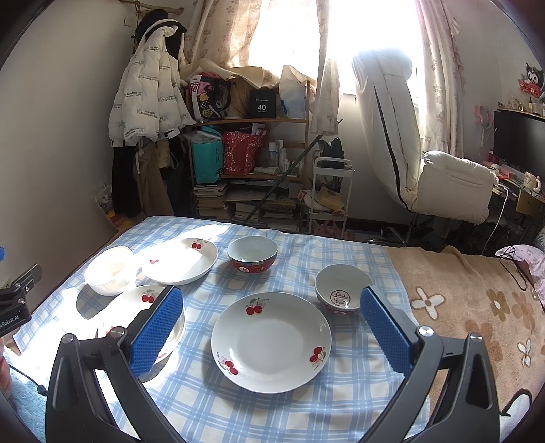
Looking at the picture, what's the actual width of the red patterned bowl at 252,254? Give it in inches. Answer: 4.3 in
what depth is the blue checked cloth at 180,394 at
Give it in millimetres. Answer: 212 mm
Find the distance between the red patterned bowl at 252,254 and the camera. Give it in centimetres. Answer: 49.7 cm
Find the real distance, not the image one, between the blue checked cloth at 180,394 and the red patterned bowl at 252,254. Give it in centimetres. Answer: 34.8 cm
